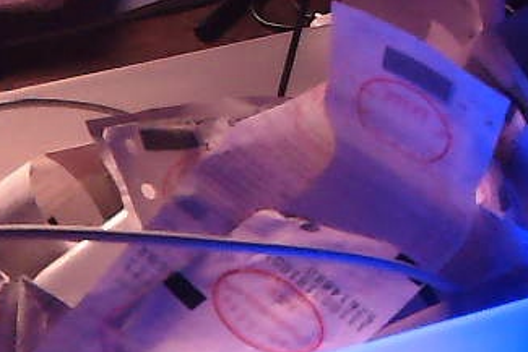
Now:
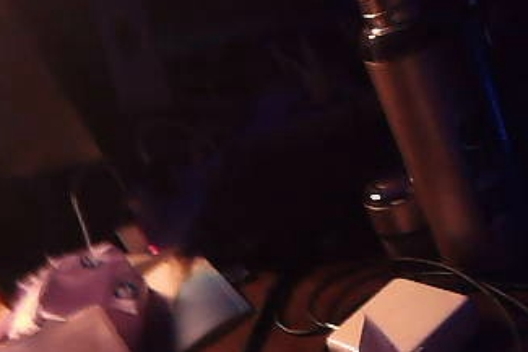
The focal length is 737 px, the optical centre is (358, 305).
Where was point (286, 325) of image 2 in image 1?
[263, 16]
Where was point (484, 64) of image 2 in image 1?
out of view
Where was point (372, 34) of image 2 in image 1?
out of view
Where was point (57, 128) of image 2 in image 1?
out of view
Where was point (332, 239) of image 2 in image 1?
out of view
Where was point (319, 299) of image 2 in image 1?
out of view
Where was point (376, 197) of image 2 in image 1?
out of view
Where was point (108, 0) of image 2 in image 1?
out of view
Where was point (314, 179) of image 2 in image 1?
out of view
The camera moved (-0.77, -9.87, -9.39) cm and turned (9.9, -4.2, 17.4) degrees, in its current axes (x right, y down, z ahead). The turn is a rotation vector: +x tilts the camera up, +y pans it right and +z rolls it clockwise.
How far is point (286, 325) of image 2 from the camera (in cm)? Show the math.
In image 1: (263, 16)
Lens distortion: small
With the camera's turn undone = (263, 16) rotated by (-9.9, 4.2, -17.4) degrees = (261, 186)
Disparity in y = 186 - 325 = -139 px
Pixels from centre = 186 - 305 = -119 px
Depth = (focal length * move down - pixels from centre * move ahead) / disparity = (737 * (-9.87) - (-119) * (-9.39)) / (-139) = (-7274.19 - 1117.41) / (-139) = -8391.6 / (-139) = 60.4 cm
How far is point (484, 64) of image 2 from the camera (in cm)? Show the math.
In image 1: out of view, so can't triangulate
Depth ≈ 48.0 cm
